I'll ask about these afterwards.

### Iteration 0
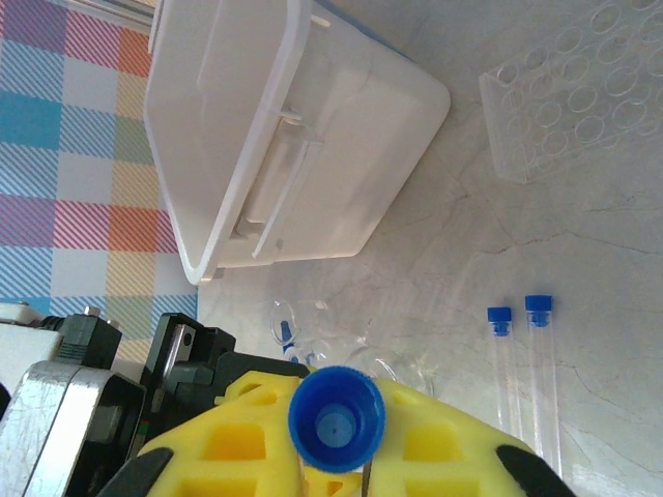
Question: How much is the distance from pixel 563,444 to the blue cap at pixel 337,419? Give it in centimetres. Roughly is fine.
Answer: Close to 25 cm.

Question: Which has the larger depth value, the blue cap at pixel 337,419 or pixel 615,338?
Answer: Looks like pixel 615,338.

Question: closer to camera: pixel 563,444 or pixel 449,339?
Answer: Pixel 563,444 is nearer.

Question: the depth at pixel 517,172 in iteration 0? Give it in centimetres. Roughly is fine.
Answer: 29 cm from the camera.


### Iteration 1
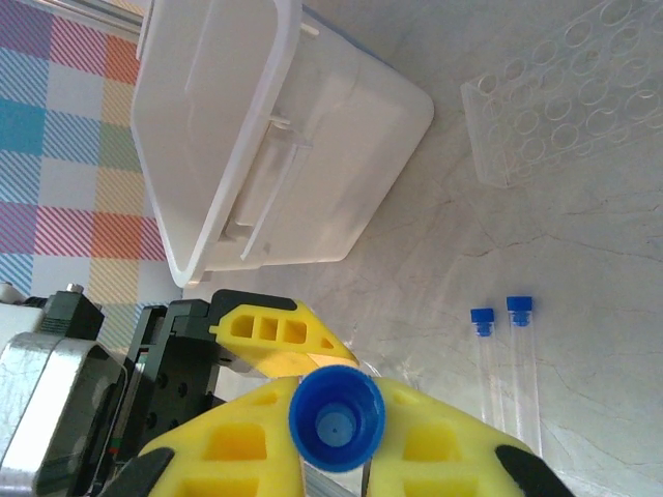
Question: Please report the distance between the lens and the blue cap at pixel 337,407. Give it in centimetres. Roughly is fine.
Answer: 8 cm from the camera.

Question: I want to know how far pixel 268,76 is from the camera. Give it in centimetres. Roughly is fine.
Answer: Roughly 23 cm from the viewpoint.

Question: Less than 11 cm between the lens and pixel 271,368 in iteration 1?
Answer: no


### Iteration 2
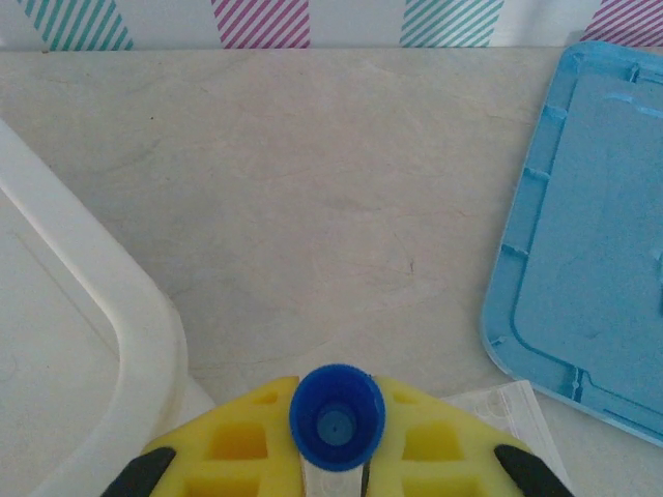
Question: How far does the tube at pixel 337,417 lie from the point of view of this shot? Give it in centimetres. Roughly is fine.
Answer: That's 7 cm.

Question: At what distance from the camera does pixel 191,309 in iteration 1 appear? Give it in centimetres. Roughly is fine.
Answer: Pixel 191,309 in iteration 1 sits about 18 cm away.

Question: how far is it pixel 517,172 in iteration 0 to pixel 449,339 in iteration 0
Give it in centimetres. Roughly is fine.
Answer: I'd say 14 cm.

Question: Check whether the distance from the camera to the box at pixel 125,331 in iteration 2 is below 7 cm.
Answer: no

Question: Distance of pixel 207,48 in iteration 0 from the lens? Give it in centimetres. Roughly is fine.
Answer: 49 cm.

